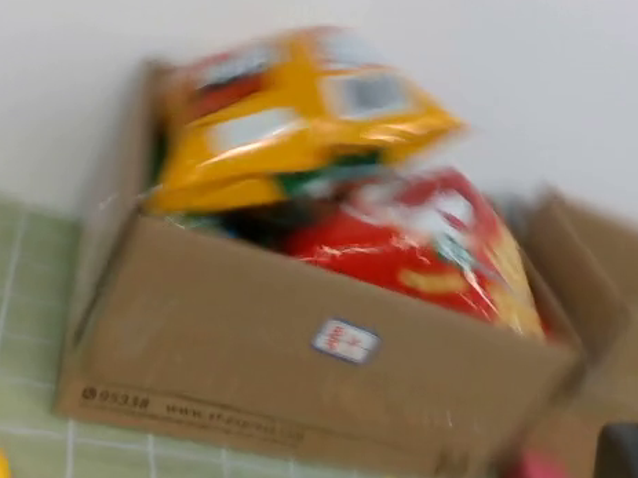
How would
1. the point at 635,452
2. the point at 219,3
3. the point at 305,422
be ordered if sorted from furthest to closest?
the point at 219,3
the point at 305,422
the point at 635,452

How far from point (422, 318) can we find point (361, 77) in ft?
0.527

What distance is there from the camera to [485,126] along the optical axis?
71.6 cm

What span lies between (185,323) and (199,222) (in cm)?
5.8

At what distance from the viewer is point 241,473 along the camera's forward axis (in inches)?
21.08

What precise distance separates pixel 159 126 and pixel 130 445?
211mm

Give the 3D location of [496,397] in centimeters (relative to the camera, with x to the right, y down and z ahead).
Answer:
(11.9, 10.6, 55.2)

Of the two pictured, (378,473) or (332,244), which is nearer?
(332,244)

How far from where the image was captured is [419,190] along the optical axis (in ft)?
1.829

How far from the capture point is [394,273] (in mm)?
514

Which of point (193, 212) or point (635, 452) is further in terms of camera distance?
point (193, 212)

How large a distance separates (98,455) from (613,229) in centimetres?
48.3

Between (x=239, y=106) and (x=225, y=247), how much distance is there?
101 millimetres

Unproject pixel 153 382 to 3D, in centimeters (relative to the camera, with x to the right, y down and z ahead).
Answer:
(-9.9, 8.6, 49.7)

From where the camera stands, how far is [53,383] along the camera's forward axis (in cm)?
53.6

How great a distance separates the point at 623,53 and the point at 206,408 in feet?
1.491

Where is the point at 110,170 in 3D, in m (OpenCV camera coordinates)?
(-0.148, -0.049, 0.600)

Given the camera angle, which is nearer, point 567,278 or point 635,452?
point 635,452

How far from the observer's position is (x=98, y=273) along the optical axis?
47.9 centimetres

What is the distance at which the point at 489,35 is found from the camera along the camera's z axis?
67.3cm

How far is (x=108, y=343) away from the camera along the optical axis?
0.478 m

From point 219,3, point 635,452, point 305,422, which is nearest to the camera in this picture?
point 635,452

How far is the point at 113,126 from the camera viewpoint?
665 millimetres
